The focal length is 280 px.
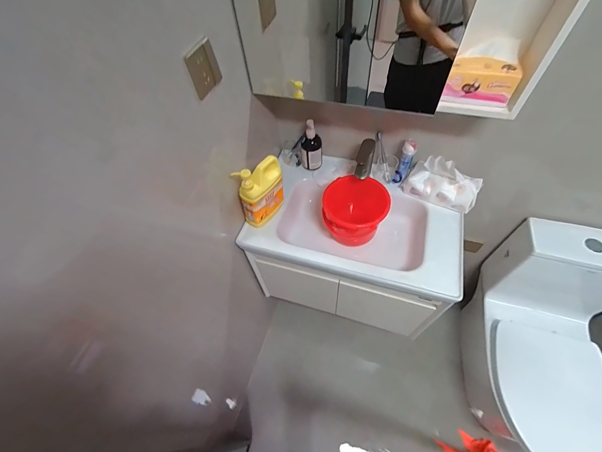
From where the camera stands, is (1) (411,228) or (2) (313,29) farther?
(2) (313,29)

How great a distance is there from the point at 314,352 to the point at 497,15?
151.9 centimetres

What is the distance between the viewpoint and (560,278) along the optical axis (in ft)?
3.347

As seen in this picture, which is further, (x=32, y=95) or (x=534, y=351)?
(x=534, y=351)

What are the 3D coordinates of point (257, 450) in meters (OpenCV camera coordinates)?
(-0.211, 1.085, 1.357)

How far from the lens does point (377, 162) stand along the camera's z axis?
994 millimetres

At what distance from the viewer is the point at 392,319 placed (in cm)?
149.9

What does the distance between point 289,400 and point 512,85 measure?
158.1cm

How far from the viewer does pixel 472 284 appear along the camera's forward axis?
1383mm

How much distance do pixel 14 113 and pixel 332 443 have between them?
5.623 feet

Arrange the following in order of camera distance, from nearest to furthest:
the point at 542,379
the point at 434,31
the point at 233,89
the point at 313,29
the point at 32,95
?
the point at 32,95 → the point at 233,89 → the point at 542,379 → the point at 434,31 → the point at 313,29

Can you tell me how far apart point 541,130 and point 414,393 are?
51.22 inches

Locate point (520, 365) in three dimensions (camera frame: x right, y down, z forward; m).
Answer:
(0.863, 0.551, 1.107)

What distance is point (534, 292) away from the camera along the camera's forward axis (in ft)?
3.666

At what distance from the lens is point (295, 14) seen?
4.014 ft

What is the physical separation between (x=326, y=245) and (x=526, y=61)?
2.432 ft

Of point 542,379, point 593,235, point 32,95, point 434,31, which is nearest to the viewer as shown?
point 32,95

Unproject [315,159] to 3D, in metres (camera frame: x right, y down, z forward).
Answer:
(0.053, -0.248, 1.045)

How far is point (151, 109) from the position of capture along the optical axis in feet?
1.100

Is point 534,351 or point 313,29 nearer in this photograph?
point 534,351

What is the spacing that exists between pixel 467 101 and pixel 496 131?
2.265 ft

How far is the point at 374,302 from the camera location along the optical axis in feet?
4.985

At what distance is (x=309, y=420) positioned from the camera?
143.4cm
